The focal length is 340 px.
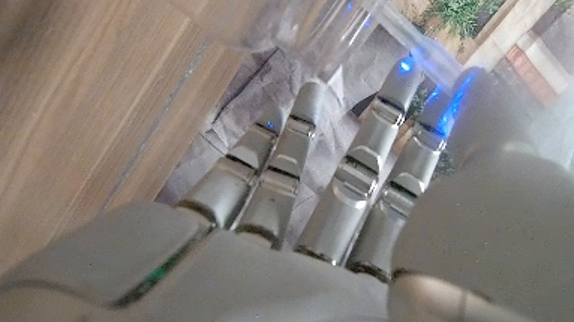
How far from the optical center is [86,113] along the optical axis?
0.934ft

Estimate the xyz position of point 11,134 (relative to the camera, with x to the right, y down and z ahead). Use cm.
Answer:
(-15.9, -1.4, 22.5)

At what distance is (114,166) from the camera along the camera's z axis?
411mm

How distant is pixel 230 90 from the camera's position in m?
0.686

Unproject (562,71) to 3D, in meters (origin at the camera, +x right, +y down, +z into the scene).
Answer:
(0.577, -0.175, 0.628)

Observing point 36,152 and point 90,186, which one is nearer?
point 36,152

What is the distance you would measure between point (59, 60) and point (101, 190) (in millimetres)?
229

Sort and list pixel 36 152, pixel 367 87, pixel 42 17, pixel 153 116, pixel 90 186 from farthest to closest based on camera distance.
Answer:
pixel 367 87, pixel 153 116, pixel 90 186, pixel 36 152, pixel 42 17

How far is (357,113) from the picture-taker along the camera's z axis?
70.2cm

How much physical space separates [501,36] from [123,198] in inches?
28.76

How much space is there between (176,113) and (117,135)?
0.433 ft

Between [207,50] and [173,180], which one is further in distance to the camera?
[173,180]

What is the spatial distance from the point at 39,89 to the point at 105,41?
0.050 meters

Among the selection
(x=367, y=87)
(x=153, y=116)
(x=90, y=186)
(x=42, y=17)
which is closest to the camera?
(x=42, y=17)

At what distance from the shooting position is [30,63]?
0.668ft

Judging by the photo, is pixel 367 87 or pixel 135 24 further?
pixel 367 87

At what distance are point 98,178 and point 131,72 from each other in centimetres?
13.7

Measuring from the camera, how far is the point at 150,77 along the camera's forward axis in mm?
347

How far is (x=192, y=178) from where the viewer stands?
0.719m

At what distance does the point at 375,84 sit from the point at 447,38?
0.536 feet

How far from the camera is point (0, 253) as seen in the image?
30.3cm

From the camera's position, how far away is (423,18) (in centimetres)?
62.5

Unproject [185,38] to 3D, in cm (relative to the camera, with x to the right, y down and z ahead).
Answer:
(-9.9, -11.4, 36.1)
